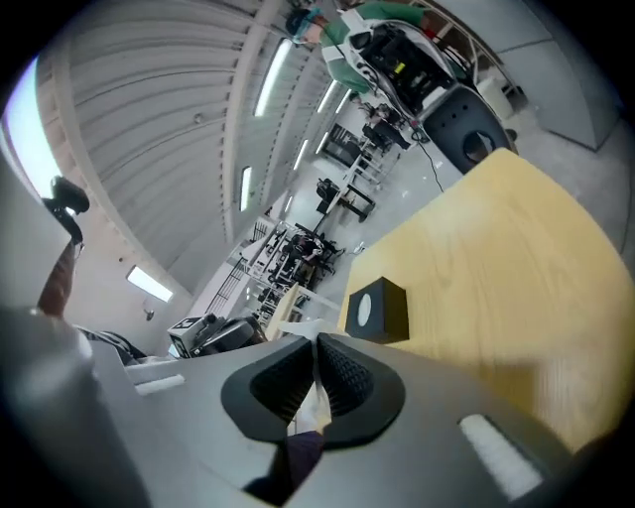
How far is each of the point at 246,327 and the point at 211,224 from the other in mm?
3587

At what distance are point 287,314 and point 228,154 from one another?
2653 mm

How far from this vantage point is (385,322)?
22.5cm

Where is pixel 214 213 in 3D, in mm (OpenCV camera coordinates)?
(-2199, -955, 2788)

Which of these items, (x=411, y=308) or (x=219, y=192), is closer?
(x=411, y=308)

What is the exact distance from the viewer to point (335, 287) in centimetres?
262.4

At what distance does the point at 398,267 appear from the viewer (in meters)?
0.36

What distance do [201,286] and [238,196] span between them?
2665mm

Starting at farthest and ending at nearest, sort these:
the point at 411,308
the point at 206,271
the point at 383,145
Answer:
the point at 383,145 > the point at 206,271 > the point at 411,308

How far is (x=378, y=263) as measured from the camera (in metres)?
0.45

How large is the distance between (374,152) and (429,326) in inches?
231.95

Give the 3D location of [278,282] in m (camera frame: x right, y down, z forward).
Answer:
(-0.975, 0.596, 3.640)

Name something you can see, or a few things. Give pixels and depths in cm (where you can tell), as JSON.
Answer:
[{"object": "tissue", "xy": [316, 398]}, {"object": "box", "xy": [377, 311], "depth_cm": 25.1}]

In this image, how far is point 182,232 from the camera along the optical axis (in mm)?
2081

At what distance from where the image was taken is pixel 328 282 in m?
3.09

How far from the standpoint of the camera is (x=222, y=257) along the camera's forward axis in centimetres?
406.2

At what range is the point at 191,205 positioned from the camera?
2.02 metres

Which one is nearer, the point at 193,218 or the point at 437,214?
the point at 437,214
